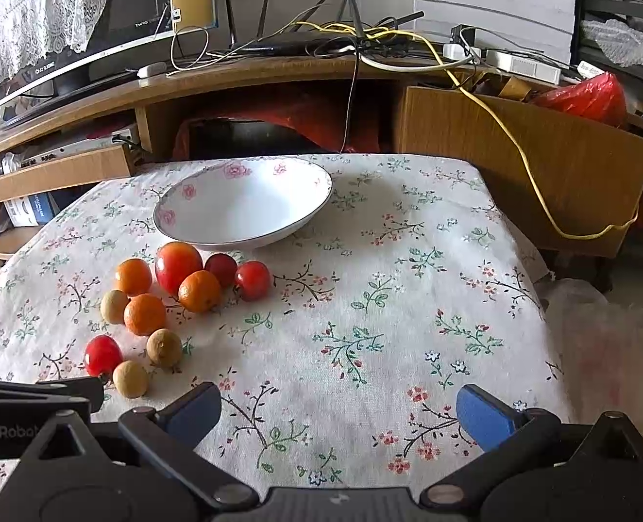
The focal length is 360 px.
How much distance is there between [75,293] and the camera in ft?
0.959

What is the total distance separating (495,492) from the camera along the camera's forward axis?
0.048 m

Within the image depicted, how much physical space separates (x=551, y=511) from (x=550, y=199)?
54.9 cm

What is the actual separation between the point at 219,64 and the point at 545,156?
1.736 feet

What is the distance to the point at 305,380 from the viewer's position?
21.5cm

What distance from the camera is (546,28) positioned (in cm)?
59.9

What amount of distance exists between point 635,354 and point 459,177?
40.8 cm

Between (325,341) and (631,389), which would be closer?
(325,341)

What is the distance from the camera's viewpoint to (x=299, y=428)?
189 millimetres

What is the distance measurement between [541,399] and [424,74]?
1.414 feet

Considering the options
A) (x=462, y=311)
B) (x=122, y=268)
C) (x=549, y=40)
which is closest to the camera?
(x=462, y=311)

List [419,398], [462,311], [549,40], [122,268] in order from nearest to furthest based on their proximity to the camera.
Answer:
[419,398], [462,311], [122,268], [549,40]

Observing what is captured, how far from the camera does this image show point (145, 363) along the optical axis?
0.231 meters

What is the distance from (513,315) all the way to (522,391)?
0.221 ft

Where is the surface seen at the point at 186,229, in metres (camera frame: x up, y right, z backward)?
(0.034, -0.135, -0.345)

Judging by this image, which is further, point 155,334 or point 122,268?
point 122,268

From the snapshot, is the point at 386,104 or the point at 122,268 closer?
the point at 122,268

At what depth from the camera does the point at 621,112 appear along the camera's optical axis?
37.0 cm

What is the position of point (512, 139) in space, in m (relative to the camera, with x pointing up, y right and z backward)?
(0.169, 0.250, -0.416)

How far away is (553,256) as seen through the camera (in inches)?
24.10

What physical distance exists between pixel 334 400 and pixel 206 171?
31.6 cm

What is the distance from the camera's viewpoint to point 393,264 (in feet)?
0.979

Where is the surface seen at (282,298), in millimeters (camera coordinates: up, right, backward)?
(-29, -30, -277)
